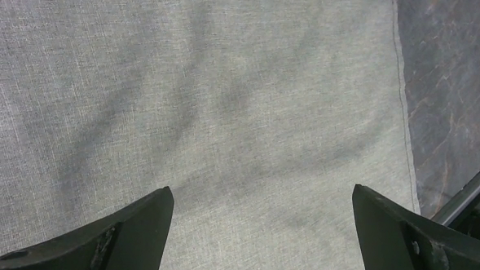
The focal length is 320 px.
<question>Left or right: where is the cloth at (232, 81) relative to the jaws?</question>
<answer>left</answer>
<question>What's the forward offset of the cloth at (232, 81) from the fingertips along the tool axis, in inches? Digits only.</question>
<answer>5.1</answer>
